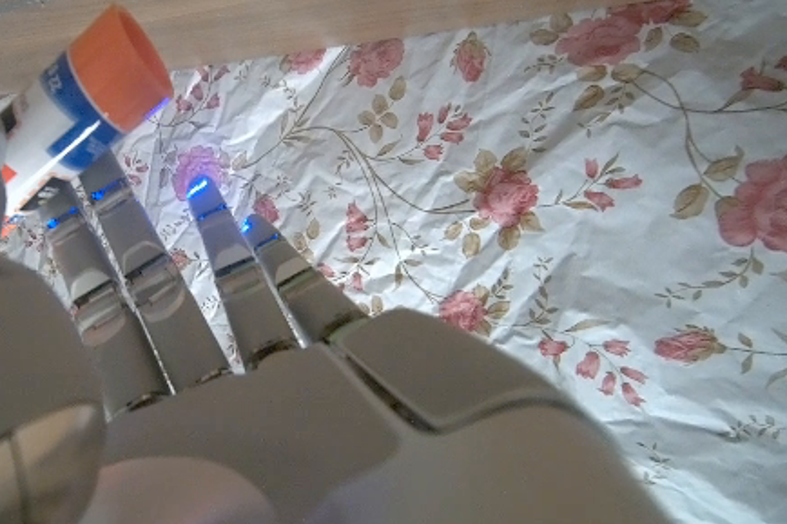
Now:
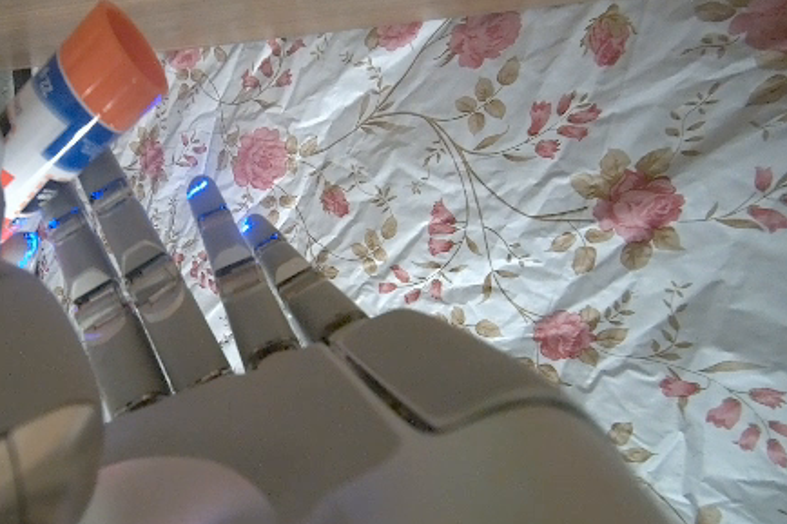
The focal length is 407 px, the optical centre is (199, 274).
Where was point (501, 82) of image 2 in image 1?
[392, 98]
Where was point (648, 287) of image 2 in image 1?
[520, 264]
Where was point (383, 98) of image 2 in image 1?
[299, 115]
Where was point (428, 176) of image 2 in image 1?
[341, 182]
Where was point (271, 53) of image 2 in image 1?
[200, 79]
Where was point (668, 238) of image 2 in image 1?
[530, 221]
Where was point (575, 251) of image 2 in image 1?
[463, 237]
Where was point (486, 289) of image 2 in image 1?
[398, 277]
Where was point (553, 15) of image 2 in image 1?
[428, 41]
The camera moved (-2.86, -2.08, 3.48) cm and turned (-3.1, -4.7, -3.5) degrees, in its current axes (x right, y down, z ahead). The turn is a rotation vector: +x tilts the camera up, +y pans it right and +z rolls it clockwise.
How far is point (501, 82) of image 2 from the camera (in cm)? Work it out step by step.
Same point in image 1: (392, 98)
Lens distortion: small, but non-square pixels can throw off triangulation
Depth by eye ≈ 41.4 cm
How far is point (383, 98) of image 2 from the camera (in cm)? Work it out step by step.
Same point in image 1: (299, 115)
Lens distortion: small, but non-square pixels can throw off triangulation
Depth by eye ≈ 47.9 cm
